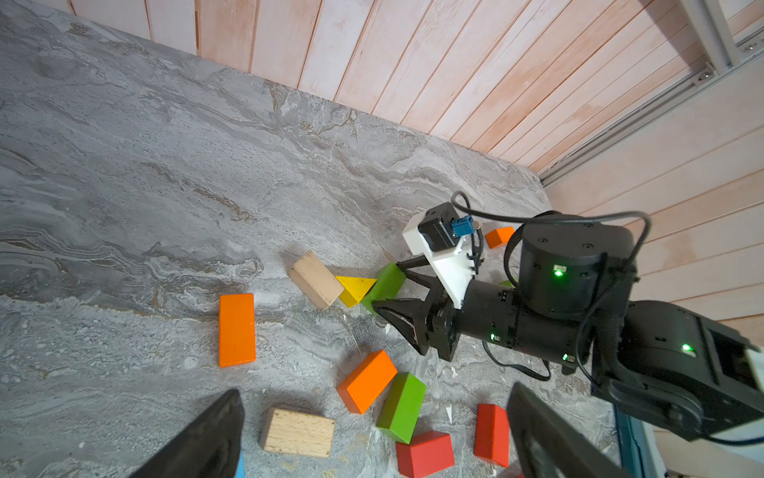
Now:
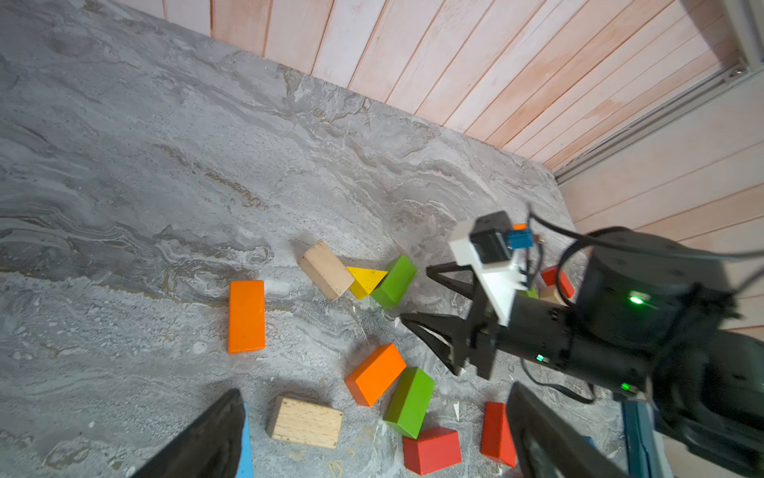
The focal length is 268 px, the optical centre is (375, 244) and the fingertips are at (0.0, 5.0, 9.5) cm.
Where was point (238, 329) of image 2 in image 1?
[229, 342]
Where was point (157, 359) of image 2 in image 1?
[148, 376]
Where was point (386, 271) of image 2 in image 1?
[375, 279]
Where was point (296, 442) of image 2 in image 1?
[289, 453]
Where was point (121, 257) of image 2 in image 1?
[110, 276]
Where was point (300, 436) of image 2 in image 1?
[293, 447]
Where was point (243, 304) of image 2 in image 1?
[233, 317]
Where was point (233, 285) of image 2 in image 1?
[223, 299]
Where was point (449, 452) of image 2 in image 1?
[442, 456]
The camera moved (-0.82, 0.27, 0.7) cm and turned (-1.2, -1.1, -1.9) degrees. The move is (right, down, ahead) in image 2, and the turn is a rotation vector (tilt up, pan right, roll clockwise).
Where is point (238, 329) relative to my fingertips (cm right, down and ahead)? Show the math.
Match in image 1: (229, 342)
Lens distortion: small
Without the rotation = (229, 342) rotated by (1.2, 1.1, 1.9) degrees = (234, 330)
Shift in x = 234 - 238 = -4 px, too small to triangulate
Estimated depth ≈ 23.3 cm
Right of the camera ≈ -11.9 cm
Down from the camera ≈ 6.9 cm
From the fingertips = (right, down, depth) - fingertips = (-11.9, 6.9, 23.3) - (0.0, 5.0, 9.5) = (-11.9, 1.9, 13.8) cm
Between the fingers? no
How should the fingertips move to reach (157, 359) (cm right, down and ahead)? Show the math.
Match in image 1: (148, 376)
Lens distortion: small
Without the rotation = (148, 376) rotated by (1.2, 1.1, 1.9) degrees = (155, 360)
Shift in x = 155 - 157 = -2 px, too small to triangulate
Estimated depth ≈ 22.1 cm
Right of the camera ≈ -18.0 cm
Down from the camera ≈ 8.9 cm
From the fingertips = (right, down, depth) - fingertips = (-18.0, 8.9, 22.1) - (0.0, 5.0, 9.5) = (-18.0, 3.9, 12.6) cm
Between the fingers? no
